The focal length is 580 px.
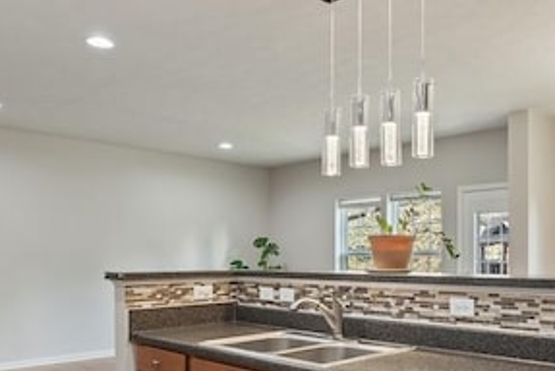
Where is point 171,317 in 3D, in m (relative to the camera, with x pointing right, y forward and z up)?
(-0.55, 3.22, -0.72)

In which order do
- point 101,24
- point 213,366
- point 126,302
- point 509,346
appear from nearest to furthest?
point 509,346 → point 213,366 → point 126,302 → point 101,24

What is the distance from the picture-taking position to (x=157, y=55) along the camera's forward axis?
441 cm

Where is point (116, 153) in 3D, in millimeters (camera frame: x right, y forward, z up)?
(-1909, 7772, 344)

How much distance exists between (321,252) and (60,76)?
4408mm

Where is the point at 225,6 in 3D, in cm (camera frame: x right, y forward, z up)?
(-26, 350, 98)

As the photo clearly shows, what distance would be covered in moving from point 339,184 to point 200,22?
465 cm

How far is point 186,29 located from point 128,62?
87cm

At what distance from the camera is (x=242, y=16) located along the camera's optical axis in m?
3.63

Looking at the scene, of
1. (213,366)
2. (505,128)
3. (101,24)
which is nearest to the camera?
(213,366)

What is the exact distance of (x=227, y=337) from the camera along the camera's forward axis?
287 centimetres

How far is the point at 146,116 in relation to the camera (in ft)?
20.6

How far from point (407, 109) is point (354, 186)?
246 centimetres

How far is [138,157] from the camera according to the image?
796cm

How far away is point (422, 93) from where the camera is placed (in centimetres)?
223

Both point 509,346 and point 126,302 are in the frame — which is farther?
point 126,302

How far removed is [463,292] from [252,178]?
7.01 m

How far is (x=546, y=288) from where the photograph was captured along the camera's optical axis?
190cm

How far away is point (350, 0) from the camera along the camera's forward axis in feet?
10.8

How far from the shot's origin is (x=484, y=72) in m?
4.39

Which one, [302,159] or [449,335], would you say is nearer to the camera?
[449,335]

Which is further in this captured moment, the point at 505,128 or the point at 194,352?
the point at 505,128

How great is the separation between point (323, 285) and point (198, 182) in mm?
5807
